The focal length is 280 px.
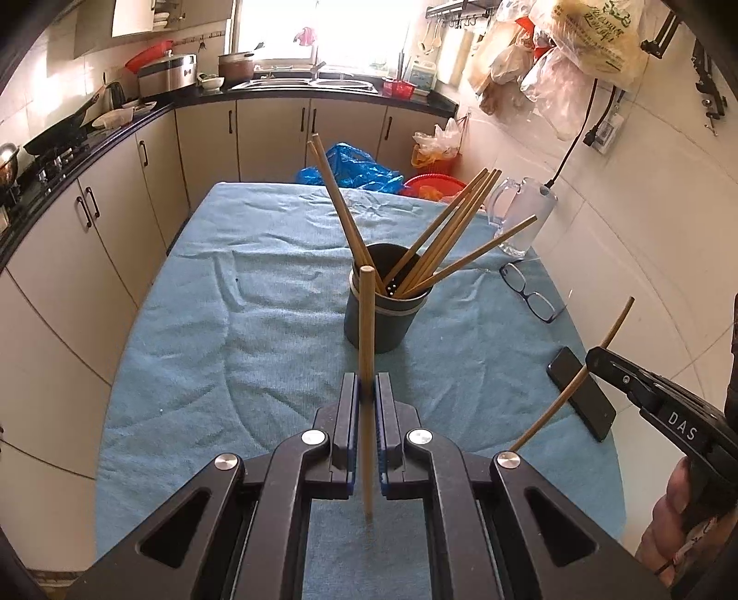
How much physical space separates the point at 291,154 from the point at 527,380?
1.42 m

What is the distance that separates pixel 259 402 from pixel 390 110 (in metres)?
1.37

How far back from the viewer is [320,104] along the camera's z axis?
1074 mm

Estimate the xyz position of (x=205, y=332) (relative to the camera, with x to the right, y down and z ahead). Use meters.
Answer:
(-0.192, 0.030, 0.297)

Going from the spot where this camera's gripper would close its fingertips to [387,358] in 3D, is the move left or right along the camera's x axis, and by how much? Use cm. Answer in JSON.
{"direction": "right", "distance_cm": 2.4}

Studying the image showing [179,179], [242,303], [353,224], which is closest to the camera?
[353,224]

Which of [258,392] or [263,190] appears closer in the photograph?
[258,392]

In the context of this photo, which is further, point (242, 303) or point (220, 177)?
point (220, 177)

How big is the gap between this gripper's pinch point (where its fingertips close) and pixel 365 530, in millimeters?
186

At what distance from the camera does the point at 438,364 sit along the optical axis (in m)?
0.33

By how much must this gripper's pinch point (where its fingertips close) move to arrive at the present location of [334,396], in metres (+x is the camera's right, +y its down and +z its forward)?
(-0.034, 0.058, 0.156)

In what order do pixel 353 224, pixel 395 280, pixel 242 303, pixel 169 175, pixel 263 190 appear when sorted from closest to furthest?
pixel 353 224 < pixel 395 280 < pixel 242 303 < pixel 263 190 < pixel 169 175

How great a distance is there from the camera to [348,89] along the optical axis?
1.08 meters

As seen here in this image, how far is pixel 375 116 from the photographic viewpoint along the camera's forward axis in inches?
45.12

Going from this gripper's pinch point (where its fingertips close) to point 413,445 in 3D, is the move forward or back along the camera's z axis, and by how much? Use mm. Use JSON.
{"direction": "back", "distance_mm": 58}

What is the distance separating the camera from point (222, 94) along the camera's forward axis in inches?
36.88

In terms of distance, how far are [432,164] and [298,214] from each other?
2.945 ft

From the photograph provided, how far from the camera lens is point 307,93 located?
1.02 metres

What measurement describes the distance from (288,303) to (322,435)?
11.32 inches

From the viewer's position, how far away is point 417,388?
0.31 meters

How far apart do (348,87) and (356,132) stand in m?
0.27

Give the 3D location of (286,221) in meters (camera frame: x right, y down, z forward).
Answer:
(-0.136, -0.145, 0.450)

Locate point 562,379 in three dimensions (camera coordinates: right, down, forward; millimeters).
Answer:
(293, 108, 341)

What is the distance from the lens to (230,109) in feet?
3.31

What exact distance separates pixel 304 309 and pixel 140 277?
1.16 metres

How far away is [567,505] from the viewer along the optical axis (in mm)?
42

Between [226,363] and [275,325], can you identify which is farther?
[275,325]
